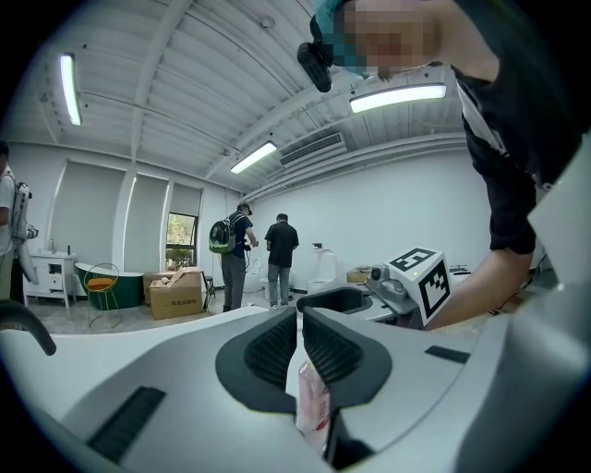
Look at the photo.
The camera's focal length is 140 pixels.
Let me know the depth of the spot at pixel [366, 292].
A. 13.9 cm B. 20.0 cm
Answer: B. 20.0 cm
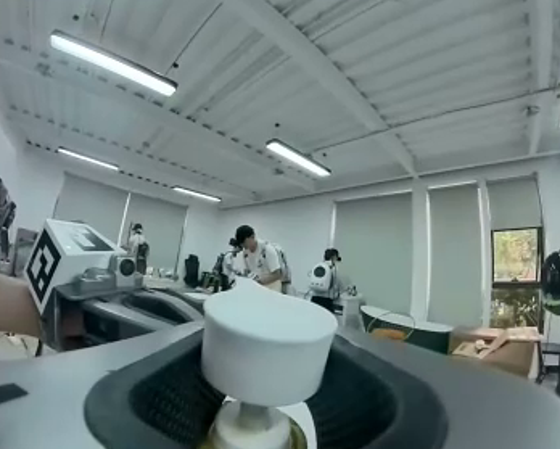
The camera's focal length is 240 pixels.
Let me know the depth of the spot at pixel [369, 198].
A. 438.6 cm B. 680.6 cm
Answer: A. 438.6 cm
